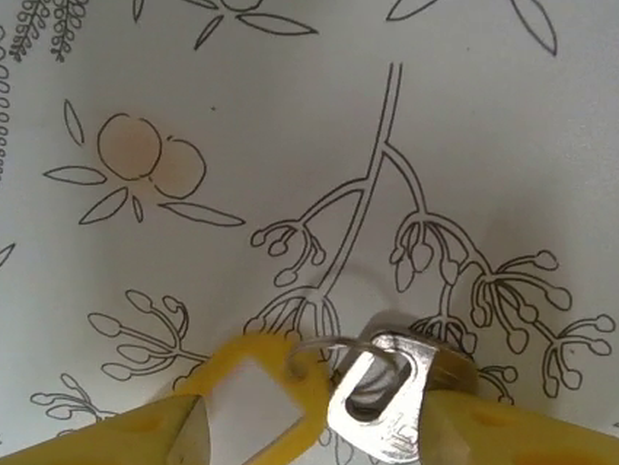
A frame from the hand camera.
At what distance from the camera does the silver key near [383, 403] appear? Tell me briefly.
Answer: About 3.8 inches.
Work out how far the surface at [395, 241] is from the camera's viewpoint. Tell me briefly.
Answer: 3.4 inches or so.
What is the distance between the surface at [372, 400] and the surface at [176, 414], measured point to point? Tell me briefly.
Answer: Best guess: 1.3 inches.
